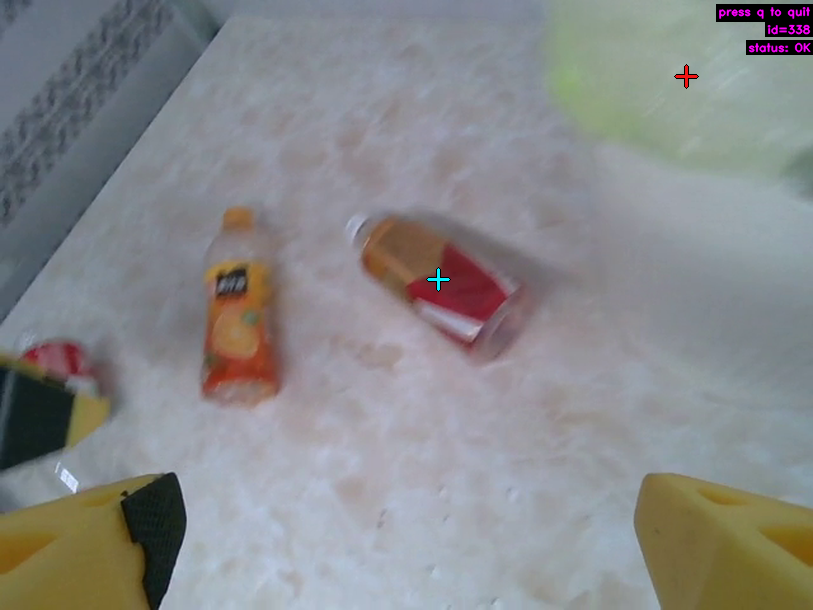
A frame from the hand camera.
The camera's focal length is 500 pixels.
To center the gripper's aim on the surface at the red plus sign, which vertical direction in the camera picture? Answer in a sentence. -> In this camera frame, the fingers aim at the surface at the red plus sign once they move up.
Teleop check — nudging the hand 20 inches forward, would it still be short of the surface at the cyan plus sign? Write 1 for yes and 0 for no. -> 0
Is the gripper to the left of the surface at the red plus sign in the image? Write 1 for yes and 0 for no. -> 1
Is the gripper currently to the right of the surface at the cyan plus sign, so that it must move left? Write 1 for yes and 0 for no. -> 0
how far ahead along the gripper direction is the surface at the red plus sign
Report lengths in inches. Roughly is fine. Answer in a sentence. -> To be level with the surface at the red plus sign, the gripper must still advance 3 inches.
